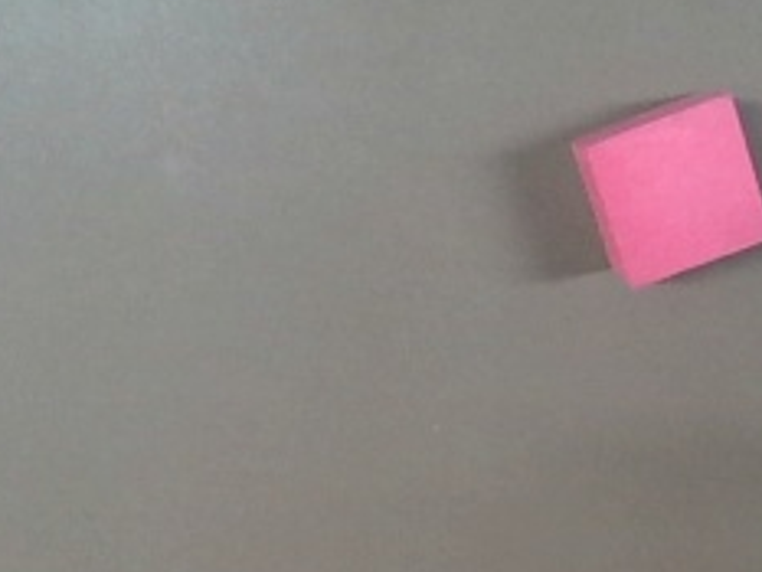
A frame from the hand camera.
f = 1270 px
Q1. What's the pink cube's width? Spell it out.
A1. six centimetres

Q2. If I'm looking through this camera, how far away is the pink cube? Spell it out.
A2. forty-nine centimetres

